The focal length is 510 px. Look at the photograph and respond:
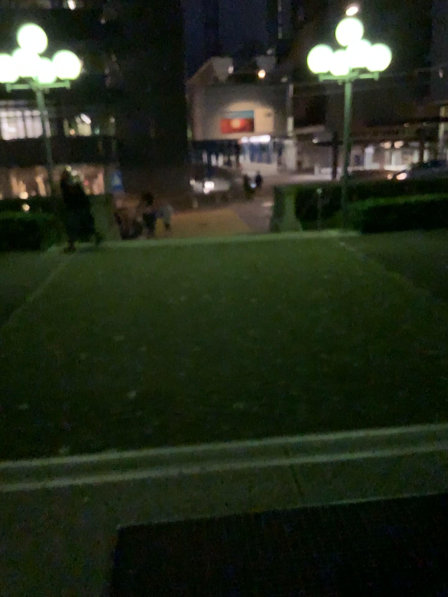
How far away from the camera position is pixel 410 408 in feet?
12.0

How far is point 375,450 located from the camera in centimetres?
257

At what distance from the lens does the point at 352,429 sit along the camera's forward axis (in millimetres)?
3410

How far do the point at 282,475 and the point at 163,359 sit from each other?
8.41ft

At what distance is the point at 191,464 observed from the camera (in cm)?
250

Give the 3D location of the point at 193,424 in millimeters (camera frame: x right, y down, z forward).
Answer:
(-210, 951, 3631)

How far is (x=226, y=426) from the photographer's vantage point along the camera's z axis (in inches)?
141

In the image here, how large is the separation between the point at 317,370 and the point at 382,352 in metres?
0.75

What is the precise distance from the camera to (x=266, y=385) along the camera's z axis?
4203 millimetres

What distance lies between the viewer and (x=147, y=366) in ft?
15.2

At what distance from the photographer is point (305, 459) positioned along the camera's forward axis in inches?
99.0

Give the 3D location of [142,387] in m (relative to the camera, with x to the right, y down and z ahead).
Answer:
(-0.68, 0.80, 4.25)

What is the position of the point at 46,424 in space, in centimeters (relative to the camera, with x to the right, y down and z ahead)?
(-128, 96, 367)

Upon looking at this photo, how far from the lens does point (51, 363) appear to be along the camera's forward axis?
15.5 ft
